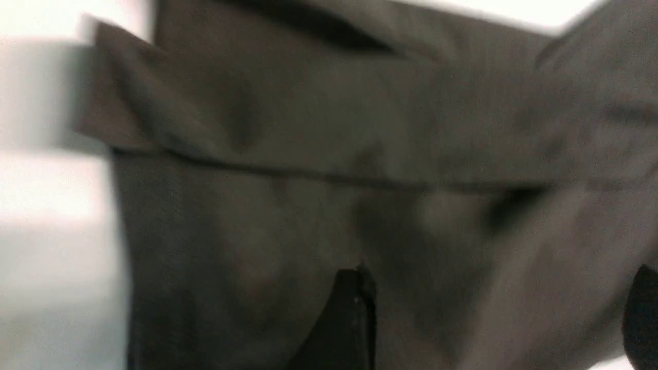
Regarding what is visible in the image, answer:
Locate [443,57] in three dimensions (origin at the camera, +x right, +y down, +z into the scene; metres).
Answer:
(0.056, -0.067, 0.232)

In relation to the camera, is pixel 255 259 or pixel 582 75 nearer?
pixel 255 259

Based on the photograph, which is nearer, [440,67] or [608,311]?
[440,67]

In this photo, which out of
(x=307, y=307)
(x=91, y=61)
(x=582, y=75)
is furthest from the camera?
(x=582, y=75)

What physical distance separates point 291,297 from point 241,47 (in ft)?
0.364

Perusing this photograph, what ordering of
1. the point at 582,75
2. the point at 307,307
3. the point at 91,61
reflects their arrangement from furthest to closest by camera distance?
the point at 582,75
the point at 307,307
the point at 91,61

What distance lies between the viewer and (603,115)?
267mm

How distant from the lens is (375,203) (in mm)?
223

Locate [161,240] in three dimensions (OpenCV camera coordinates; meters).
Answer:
(-0.069, 0.020, 0.189)

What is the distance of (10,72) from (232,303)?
0.121m

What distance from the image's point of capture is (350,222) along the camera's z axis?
8.65 inches

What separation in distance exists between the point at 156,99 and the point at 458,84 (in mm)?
145

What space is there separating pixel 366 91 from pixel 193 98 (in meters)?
0.079

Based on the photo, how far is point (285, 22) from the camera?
0.203 metres

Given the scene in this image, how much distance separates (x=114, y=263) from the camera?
0.603ft

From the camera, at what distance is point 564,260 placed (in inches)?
10.33

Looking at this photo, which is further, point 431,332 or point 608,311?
point 608,311

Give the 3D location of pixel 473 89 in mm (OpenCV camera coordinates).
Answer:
(73, -52, 239)

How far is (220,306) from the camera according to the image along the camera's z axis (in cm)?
19.6

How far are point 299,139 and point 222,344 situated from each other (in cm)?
9.4

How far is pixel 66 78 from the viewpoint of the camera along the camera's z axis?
0.570ft

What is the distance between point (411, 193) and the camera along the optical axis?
22.8 cm

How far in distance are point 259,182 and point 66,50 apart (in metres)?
0.088
